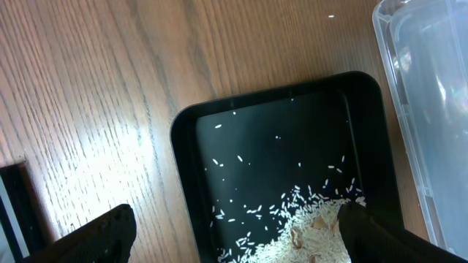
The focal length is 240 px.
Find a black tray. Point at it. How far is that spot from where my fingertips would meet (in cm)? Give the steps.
Where the fingertips would meet: at (233, 216), depth ≈ 9.5 cm
Black tray: at (324, 114), depth ≈ 24.5 cm
Forward = object depth − fingertip depth = 24.5 − 9.5 = 15.0 cm
Right of the fingertips ≈ 9.2 cm
Down from the fingertips ≈ -5.2 cm
Total distance = √(forward² + right² + down²) = √(15.0² + 9.2² + (-5.2)²) = 18.3 cm
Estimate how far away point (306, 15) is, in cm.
24.2
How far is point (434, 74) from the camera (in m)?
0.253
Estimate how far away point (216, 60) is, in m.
0.236
